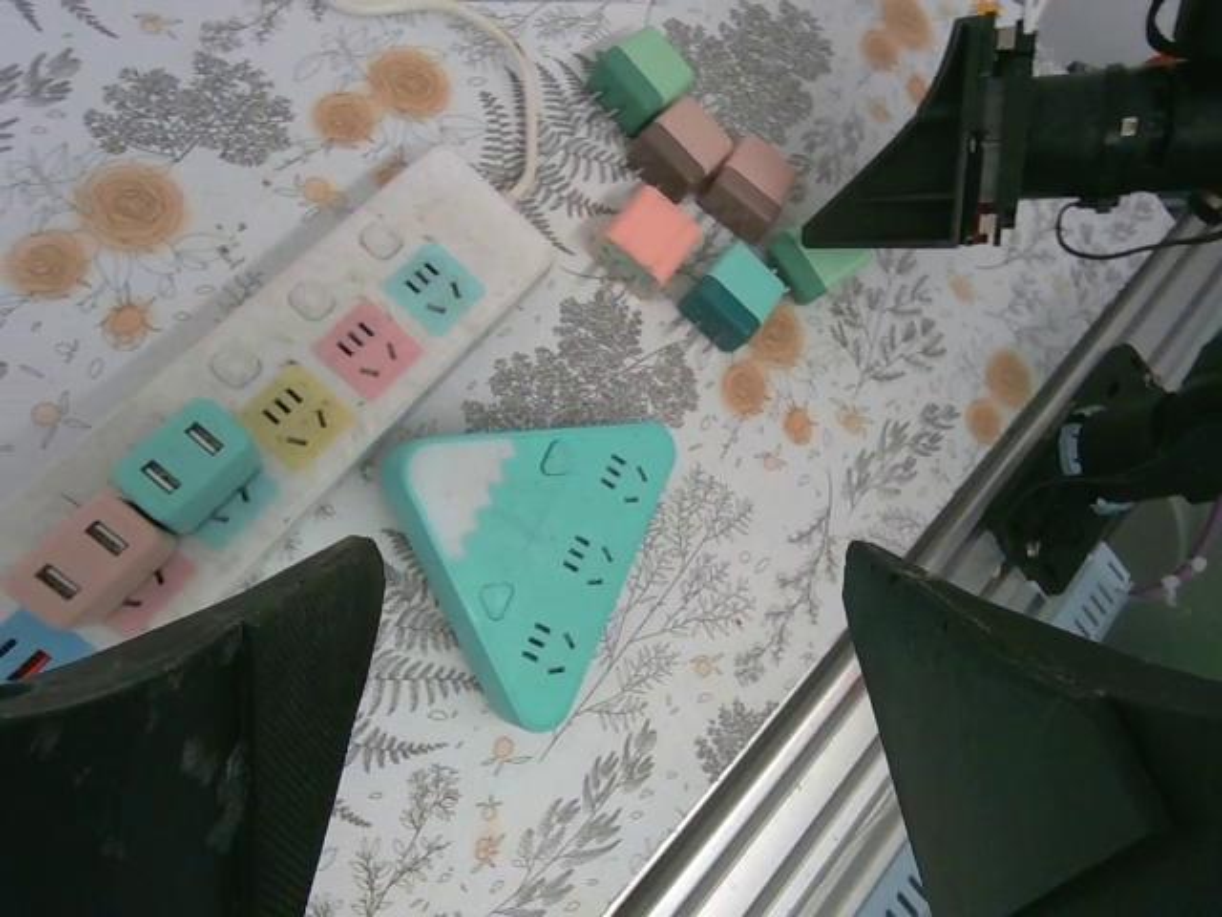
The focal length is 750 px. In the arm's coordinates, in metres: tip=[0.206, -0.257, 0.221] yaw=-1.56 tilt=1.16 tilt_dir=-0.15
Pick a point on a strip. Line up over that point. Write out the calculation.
Strip: pixel (287, 363)
Going straight down, the gripper lands at: (470, 605)
Error right in the image ≈ -0.080 m
Error up in the image ≈ 0.096 m
Image right, in the arm's axes = (cos(yaw), sin(yaw)) = (cos(-1.56), sin(-1.56)) = (0.011, -1.000)
Image up, in the arm's axes = (-sin(yaw), cos(yaw)) = (1.000, 0.011)
Move = error right × image right + error up × image up = -0.080 × (0.011, -1.000) + 0.096 × (1.000, 0.011) = (0.095, 0.081) m
New position = tip + move = (0.206, -0.257) + (0.095, 0.081) = (0.301, -0.176) m
Distance to move = √(0.095² + 0.081²) = 0.125 m
Lined up before moving (within 0.02 m)? 0.125 ≥ 0.02, so no
